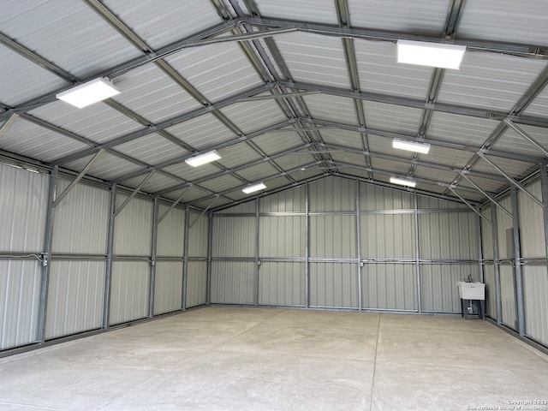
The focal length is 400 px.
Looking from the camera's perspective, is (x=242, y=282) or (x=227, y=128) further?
(x=242, y=282)

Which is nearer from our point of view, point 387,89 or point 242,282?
point 387,89

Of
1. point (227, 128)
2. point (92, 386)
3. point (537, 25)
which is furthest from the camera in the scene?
point (227, 128)

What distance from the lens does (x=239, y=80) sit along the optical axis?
22.1 feet

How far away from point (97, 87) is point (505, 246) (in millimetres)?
9710

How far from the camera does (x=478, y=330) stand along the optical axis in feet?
32.2

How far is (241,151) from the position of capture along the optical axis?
10.2m

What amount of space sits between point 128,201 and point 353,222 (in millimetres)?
7443

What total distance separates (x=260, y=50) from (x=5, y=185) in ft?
16.6

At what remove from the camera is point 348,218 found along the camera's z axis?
1388 cm

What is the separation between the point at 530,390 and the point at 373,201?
8.88 m

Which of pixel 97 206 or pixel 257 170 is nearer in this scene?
pixel 97 206

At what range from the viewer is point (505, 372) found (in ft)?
20.0

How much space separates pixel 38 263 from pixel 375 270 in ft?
32.1

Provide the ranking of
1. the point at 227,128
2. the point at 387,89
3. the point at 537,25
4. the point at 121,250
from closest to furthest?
the point at 537,25 < the point at 387,89 < the point at 227,128 < the point at 121,250

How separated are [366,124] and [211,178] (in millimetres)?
5248

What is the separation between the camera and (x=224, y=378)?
18.6 feet

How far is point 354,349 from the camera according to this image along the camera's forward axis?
757cm

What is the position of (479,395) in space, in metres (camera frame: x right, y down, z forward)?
(2.55, 2.35, 4.99)

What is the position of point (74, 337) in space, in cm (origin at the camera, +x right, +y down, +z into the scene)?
(-417, 277, 841)

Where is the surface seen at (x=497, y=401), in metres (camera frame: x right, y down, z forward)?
(2.66, 2.33, 4.78)

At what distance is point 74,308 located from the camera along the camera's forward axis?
8.57m

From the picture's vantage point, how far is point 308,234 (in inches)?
559
